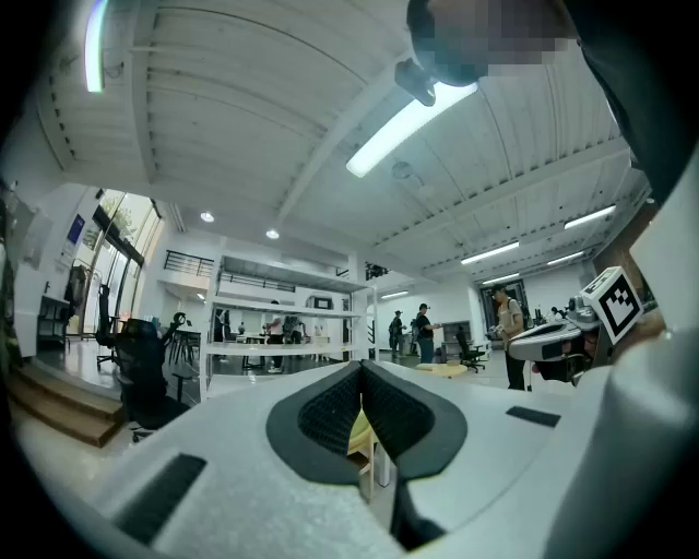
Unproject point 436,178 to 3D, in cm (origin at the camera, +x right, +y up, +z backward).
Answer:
(99.2, 124.3, -170.9)

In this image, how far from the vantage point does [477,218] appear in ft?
7.717

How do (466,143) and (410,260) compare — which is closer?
(466,143)

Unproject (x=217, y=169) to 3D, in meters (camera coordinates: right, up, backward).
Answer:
(-1.612, 1.310, -1.403)

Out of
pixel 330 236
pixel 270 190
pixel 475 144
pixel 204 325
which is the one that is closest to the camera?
pixel 204 325

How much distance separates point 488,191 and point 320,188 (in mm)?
2260

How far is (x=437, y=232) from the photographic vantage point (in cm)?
280.0

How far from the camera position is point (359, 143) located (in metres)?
1.347

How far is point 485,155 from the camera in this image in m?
1.278

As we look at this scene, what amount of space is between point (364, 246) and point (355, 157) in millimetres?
2051

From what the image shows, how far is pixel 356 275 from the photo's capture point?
2.898 metres

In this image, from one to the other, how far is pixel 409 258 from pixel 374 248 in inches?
44.13

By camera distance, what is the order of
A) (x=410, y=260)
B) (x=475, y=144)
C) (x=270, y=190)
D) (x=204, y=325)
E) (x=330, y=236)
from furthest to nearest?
(x=410, y=260)
(x=330, y=236)
(x=270, y=190)
(x=475, y=144)
(x=204, y=325)

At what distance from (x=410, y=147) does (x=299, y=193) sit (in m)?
1.300

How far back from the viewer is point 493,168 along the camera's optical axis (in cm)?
140.8

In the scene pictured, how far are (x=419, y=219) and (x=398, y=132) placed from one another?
1.731 meters

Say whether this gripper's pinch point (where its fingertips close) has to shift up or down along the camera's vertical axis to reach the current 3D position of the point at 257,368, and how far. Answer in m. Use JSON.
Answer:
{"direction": "down", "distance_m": 1.892}

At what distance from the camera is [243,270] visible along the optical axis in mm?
1708

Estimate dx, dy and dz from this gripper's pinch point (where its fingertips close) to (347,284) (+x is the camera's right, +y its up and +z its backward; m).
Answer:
(-0.099, 0.000, -2.124)

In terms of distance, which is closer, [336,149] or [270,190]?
[336,149]

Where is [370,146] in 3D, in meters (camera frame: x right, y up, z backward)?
(0.127, 1.051, -1.089)

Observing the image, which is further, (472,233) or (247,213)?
(472,233)

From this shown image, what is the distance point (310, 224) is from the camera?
2559 millimetres

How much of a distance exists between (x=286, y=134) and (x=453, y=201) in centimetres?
224.1

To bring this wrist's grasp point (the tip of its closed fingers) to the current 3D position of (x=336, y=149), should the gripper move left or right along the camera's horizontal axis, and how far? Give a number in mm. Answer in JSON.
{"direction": "left", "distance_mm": 186}

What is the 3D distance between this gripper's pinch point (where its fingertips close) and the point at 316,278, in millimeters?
1949

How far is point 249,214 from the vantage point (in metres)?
1.988
